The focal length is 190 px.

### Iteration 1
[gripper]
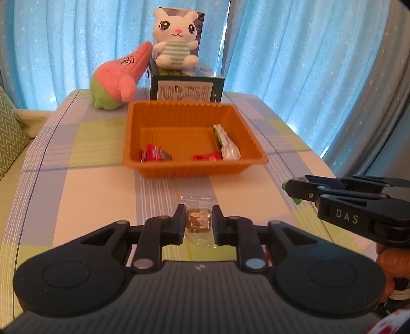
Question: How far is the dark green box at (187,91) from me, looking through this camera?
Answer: ~0.490 m

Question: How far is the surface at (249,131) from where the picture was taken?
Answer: ~0.419 m

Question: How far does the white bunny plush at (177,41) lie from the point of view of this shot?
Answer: ~0.420 m

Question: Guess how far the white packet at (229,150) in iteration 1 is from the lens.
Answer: ~0.421 m


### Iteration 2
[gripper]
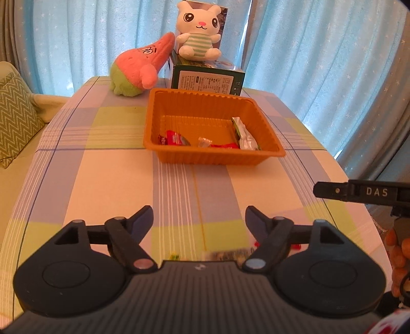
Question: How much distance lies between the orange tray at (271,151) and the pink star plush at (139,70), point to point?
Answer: ~0.404 m

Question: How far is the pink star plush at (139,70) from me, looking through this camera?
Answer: ~0.473 m

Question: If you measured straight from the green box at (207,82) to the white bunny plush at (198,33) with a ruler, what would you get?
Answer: ~0.139 m


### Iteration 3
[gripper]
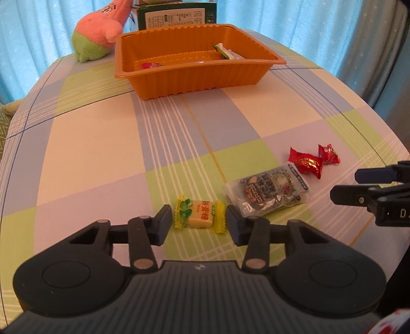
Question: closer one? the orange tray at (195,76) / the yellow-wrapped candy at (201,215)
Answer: the yellow-wrapped candy

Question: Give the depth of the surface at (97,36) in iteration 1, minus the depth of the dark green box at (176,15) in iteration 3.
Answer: 0.244 m

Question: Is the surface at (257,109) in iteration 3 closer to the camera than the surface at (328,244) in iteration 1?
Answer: no


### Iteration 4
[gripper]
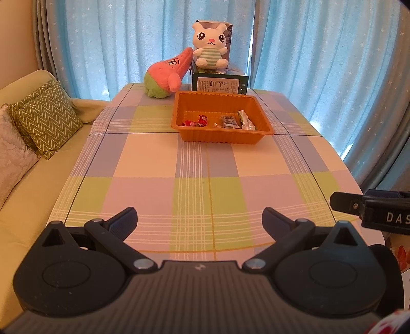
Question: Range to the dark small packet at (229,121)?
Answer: ~0.548 m

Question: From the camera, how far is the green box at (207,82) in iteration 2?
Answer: ~0.488 m

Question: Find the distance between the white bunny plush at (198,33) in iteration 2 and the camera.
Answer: ~0.420 m

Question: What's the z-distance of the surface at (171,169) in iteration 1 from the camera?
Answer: ~0.332 m

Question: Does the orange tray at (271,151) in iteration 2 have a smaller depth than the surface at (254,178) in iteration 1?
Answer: yes

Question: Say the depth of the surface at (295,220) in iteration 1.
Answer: ~0.337 m

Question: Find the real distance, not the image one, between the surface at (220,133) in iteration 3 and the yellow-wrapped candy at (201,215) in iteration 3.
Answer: ~0.117 m

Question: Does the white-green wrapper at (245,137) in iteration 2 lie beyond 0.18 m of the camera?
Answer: yes

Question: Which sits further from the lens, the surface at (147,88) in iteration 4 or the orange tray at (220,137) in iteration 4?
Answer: the surface at (147,88) in iteration 4

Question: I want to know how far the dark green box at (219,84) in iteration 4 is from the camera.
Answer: ~0.636 m

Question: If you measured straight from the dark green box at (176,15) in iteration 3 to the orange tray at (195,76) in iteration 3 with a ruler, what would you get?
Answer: ~0.253 m

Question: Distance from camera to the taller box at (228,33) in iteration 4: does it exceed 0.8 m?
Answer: no

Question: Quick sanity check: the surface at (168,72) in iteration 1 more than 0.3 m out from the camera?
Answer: yes

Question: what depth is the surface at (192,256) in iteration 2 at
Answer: ~0.247 m

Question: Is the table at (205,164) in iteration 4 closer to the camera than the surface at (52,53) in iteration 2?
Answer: yes

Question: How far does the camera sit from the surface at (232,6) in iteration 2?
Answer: ~0.535 m

